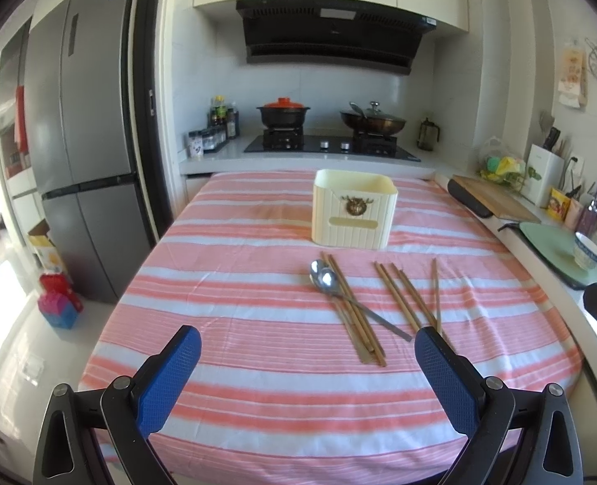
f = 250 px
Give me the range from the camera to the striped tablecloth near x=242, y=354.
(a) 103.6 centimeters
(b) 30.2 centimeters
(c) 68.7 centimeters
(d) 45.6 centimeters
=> b
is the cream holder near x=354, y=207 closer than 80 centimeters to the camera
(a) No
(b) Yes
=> b
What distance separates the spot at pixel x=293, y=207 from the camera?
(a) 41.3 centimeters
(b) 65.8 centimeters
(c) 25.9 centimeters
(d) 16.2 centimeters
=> b
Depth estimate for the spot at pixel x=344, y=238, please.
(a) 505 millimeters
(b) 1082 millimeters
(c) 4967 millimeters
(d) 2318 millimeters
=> a
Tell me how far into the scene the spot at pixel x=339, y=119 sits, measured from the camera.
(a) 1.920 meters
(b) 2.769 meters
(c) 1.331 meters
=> c
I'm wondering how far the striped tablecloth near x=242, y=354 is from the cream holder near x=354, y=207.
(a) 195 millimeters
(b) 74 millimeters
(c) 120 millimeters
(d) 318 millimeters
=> d
